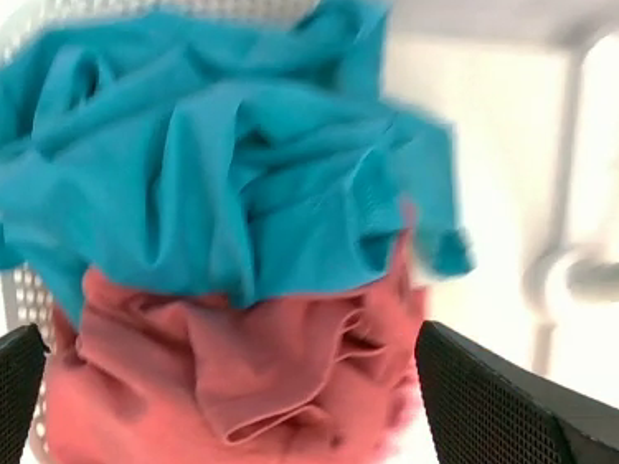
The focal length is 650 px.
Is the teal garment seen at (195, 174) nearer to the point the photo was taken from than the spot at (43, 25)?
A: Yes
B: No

A

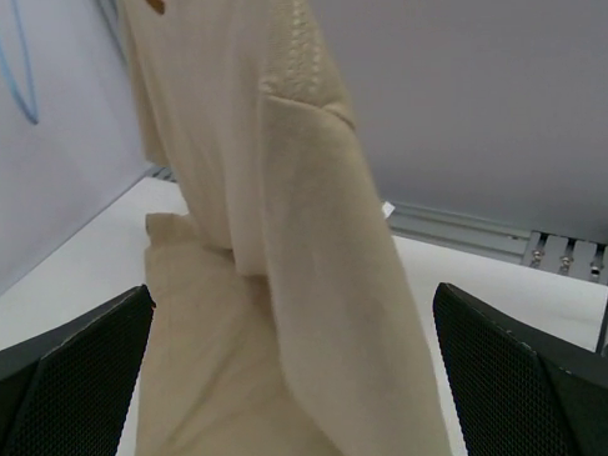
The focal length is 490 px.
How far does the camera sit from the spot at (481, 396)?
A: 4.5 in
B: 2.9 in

A

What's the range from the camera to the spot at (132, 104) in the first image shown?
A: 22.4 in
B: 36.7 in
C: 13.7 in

C

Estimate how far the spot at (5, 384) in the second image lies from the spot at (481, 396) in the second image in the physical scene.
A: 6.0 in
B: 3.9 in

B

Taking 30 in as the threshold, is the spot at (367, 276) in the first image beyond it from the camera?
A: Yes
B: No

B

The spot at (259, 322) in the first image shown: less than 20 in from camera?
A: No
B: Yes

B

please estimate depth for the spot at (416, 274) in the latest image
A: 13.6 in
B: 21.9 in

B

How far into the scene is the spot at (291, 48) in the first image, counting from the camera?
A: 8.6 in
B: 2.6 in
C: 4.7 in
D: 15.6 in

D

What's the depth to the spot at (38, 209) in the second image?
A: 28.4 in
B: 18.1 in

A

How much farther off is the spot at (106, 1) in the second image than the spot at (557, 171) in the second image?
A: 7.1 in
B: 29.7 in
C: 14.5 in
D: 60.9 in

A

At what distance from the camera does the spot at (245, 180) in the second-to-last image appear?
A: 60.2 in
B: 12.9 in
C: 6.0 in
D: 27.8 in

B

